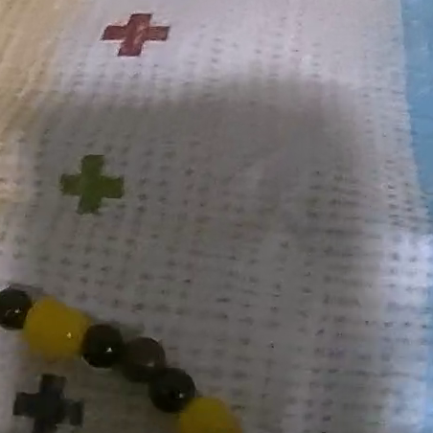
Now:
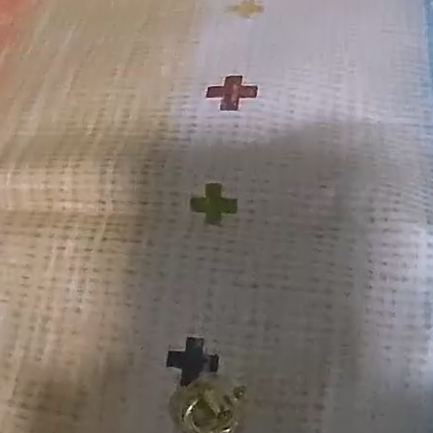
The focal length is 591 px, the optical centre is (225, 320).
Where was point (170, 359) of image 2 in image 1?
[19, 405]
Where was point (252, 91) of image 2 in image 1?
[163, 33]
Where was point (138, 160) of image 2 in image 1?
[0, 121]
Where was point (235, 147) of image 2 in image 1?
[131, 105]
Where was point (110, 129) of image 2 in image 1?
out of view
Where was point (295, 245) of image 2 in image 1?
[203, 247]
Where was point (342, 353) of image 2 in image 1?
[262, 410]
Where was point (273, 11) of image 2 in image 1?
out of view
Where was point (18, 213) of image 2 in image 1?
out of view
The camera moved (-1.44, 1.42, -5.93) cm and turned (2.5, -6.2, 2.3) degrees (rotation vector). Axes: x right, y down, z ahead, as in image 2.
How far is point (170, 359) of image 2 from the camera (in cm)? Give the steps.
Match in image 1: (19, 405)
Lens distortion: too large to triangulate
Depth by eye ≈ 19.0 cm
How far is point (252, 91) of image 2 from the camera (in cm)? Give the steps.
Match in image 1: (163, 33)
Lens distortion: too large to triangulate
Depth by eye ≈ 22.8 cm
